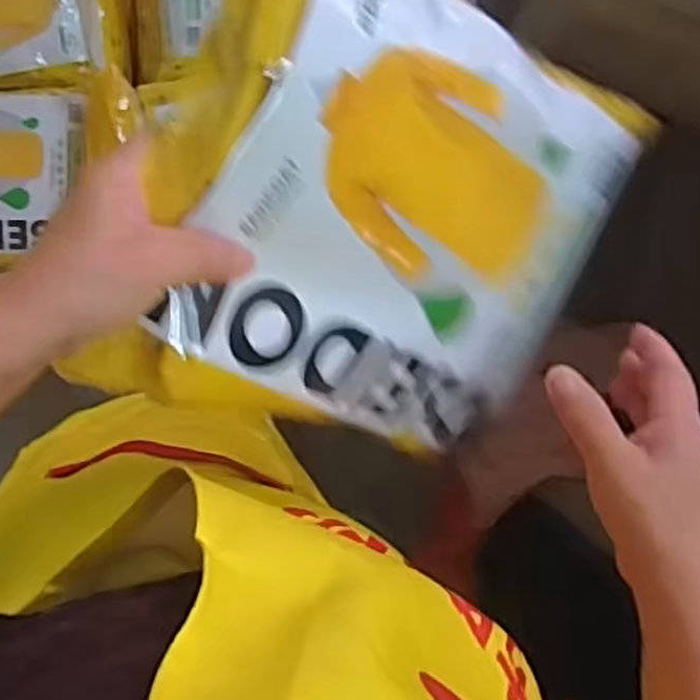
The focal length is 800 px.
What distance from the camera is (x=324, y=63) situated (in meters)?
0.33

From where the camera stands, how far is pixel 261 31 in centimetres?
32.8

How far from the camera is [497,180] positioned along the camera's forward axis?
428 mm

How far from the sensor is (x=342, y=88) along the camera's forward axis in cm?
34.1

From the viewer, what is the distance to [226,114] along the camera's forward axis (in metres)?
0.33

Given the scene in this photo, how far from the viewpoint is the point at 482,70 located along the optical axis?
1.298 ft

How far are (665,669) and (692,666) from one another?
15 mm

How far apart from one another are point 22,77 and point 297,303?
2.640ft

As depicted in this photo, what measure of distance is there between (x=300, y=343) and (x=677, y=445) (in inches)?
7.38

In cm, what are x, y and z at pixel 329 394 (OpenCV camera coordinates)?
(-1.4, 2.2, 41.8)

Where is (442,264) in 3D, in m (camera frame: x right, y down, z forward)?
(0.042, -0.044, 0.418)

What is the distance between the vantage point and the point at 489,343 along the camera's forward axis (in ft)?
1.56

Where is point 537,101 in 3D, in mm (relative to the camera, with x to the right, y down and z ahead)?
(89, -126, 428)

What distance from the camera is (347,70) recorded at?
1.120 feet

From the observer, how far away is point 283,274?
1.223ft
